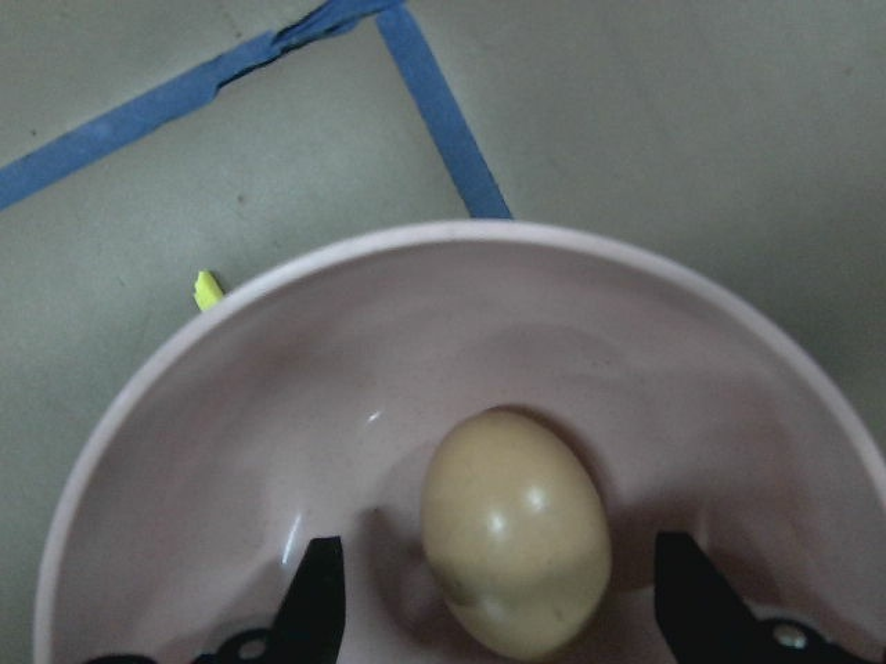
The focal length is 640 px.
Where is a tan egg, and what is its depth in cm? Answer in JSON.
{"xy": [515, 547], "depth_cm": 14.3}
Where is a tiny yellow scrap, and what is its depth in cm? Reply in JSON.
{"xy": [205, 289], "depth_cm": 17.1}
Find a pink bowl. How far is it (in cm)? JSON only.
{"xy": [417, 360], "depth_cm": 15.8}
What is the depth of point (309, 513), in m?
0.17
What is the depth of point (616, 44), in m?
0.17
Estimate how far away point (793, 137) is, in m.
0.17
